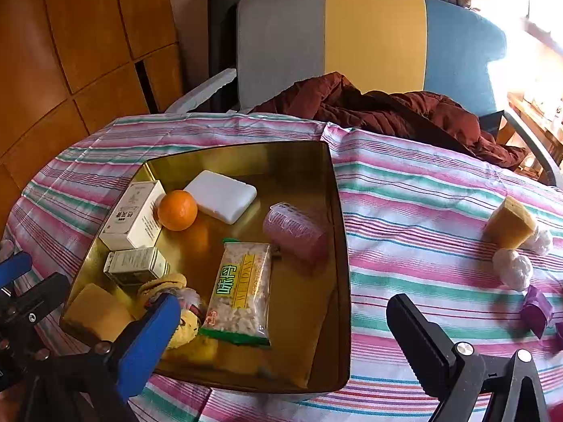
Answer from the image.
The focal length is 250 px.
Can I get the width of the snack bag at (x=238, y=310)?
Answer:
The physical width of the snack bag at (x=238, y=310) comes out to 4.9 cm.
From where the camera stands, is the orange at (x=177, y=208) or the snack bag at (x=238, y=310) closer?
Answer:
Checking the orange at (x=177, y=208) against the snack bag at (x=238, y=310), the one with less depth is the snack bag.
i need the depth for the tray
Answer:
The depth of the tray is 22.0 cm.
